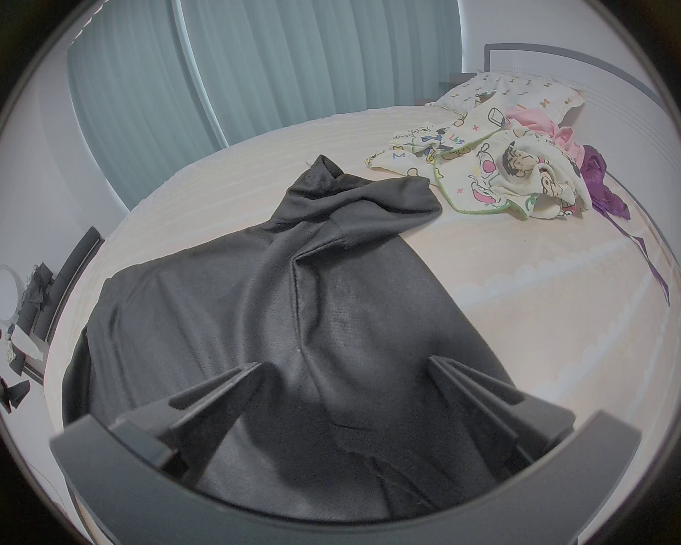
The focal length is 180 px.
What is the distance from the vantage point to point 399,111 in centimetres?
64.3

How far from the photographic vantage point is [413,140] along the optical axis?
0.725ft

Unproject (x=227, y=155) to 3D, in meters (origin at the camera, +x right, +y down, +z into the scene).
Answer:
(-0.459, -0.478, 0.600)

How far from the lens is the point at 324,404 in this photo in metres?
0.078

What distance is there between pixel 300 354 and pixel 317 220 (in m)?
0.110

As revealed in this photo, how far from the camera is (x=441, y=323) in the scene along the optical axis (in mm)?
91

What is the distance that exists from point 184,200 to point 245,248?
389 mm

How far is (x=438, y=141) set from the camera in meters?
0.195

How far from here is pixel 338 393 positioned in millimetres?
81

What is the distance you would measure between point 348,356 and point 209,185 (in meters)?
0.497

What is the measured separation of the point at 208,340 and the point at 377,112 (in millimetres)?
1019

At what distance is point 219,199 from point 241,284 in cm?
24.2

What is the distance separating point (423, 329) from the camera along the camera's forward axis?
92 millimetres

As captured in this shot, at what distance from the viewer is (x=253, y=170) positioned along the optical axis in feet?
1.133

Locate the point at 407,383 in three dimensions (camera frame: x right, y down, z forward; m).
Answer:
(0.033, 0.054, 0.078)

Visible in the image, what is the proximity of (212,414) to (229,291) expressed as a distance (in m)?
0.100

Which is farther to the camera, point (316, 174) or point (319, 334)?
point (316, 174)

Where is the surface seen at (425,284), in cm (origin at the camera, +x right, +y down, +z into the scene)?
(5.3, 0.7, 10.7)

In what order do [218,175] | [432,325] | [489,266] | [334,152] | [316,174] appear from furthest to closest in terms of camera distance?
[218,175] > [334,152] > [316,174] > [489,266] > [432,325]

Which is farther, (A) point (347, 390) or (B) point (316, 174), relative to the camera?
(B) point (316, 174)

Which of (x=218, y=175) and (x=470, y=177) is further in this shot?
(x=218, y=175)

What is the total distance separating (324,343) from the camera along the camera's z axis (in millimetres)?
97

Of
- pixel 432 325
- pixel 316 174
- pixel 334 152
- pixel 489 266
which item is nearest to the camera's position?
pixel 432 325
